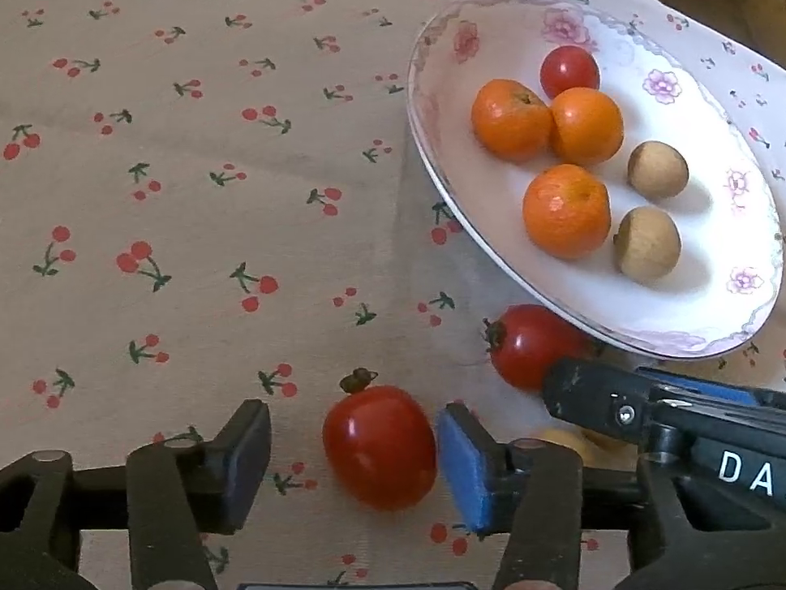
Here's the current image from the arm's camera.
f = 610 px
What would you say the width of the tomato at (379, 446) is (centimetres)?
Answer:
3 centimetres
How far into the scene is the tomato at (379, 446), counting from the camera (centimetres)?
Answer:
15 centimetres
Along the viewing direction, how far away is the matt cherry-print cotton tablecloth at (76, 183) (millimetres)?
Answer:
191 millimetres
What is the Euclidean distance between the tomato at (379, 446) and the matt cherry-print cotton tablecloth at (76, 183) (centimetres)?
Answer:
13 centimetres
